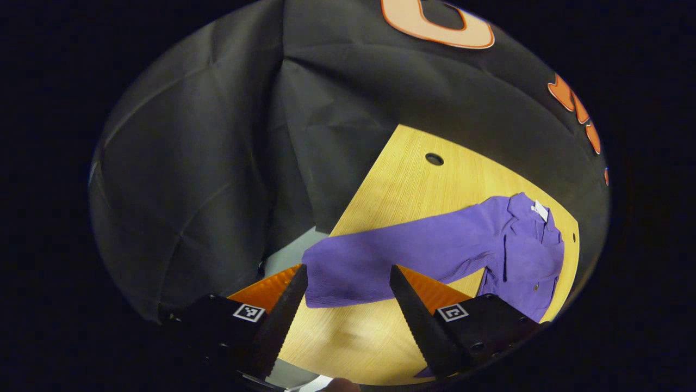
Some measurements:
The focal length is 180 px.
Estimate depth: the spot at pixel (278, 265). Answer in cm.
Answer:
Somewhere near 107.7 cm.
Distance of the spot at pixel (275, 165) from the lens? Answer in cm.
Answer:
It's 79.4 cm away.
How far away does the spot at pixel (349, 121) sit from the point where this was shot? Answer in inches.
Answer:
I'd say 27.3 in.
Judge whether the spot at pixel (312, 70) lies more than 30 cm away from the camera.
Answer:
Yes.
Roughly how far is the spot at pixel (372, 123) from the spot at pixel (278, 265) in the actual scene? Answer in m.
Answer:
approx 1.148 m
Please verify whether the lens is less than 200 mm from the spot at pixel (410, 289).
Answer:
Yes.
